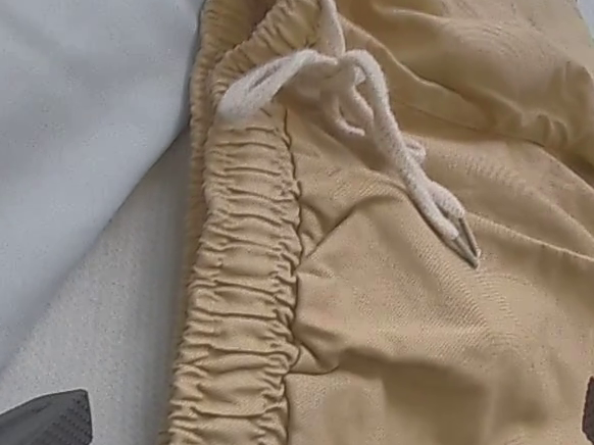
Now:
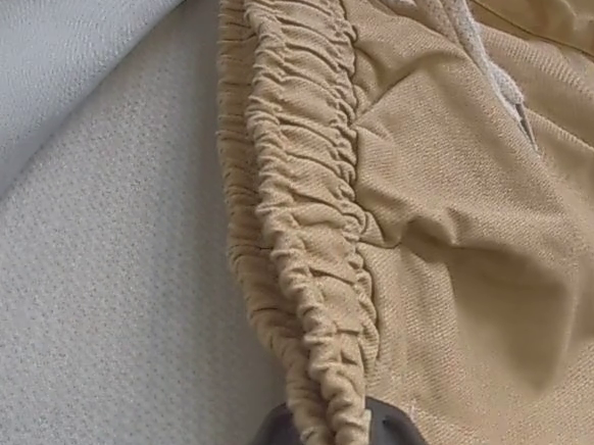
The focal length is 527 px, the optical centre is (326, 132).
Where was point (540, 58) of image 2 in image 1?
[485, 164]
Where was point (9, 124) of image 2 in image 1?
[34, 275]
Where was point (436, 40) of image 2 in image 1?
[374, 184]
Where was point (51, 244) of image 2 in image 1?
[67, 363]
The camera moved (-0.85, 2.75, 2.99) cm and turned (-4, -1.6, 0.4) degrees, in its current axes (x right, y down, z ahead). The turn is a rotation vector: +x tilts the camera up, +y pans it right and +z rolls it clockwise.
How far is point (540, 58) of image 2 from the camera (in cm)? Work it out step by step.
Match in image 1: (485, 164)
Lens distortion: too large to triangulate
Depth by eye ≈ 20.7 cm
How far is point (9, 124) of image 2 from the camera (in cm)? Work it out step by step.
Match in image 1: (34, 275)
Lens distortion: too large to triangulate
Depth by eye ≈ 8.6 cm
